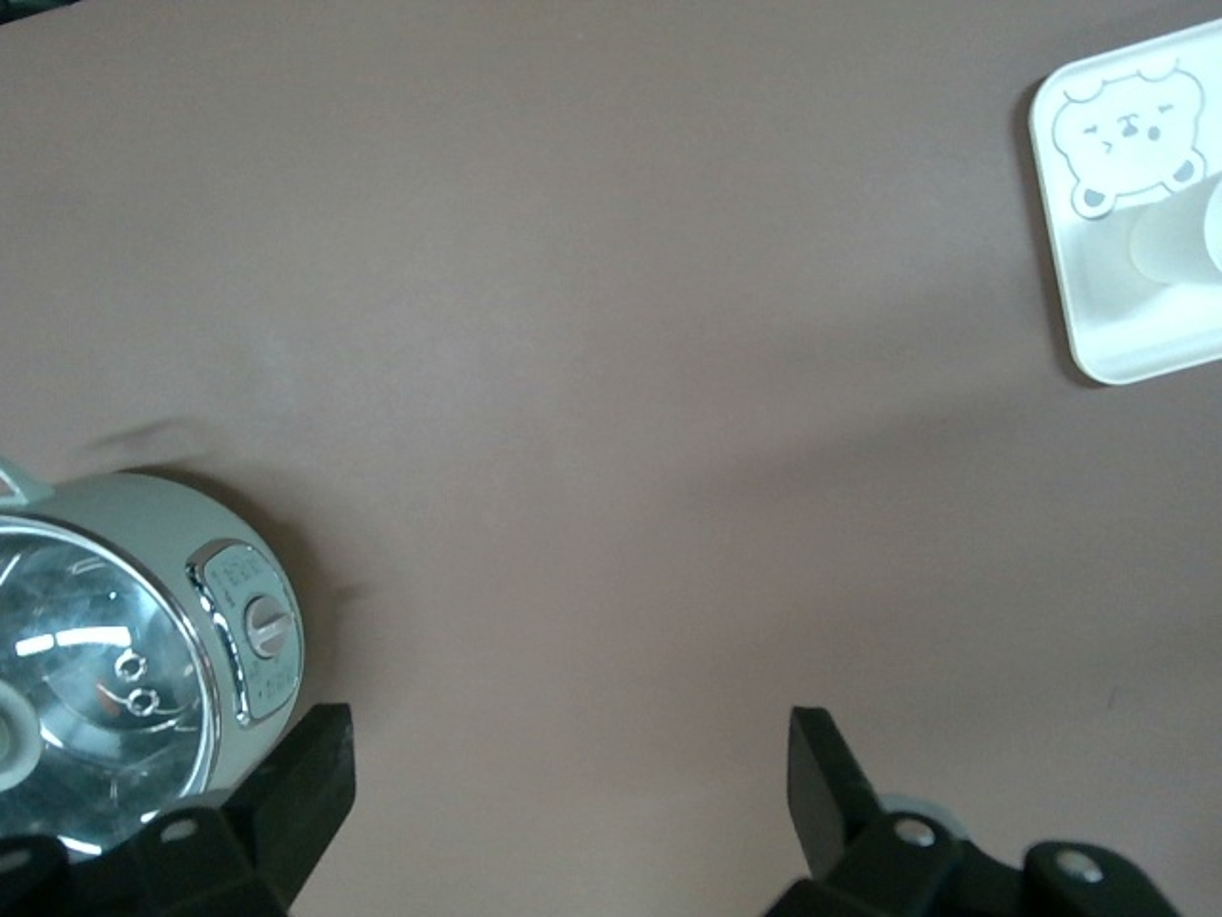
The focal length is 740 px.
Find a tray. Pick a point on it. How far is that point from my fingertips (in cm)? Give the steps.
Where the fingertips would meet: pixel (570, 746), depth: about 16.4 cm
Tray: pixel (1117, 323), depth: about 52.0 cm
Ahead = object depth - fingertip depth = 52.0 - 16.4 = 35.6 cm
Right of the fingertips: about 36.5 cm
Down from the fingertips: about -16.4 cm
Total distance = sqrt(ahead^2 + right^2 + down^2) = sqrt(35.6^2 + 36.5^2 + (-16.4)^2) = 53.6 cm
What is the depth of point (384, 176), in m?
0.519
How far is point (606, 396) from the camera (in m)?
0.538
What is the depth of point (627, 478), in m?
0.546
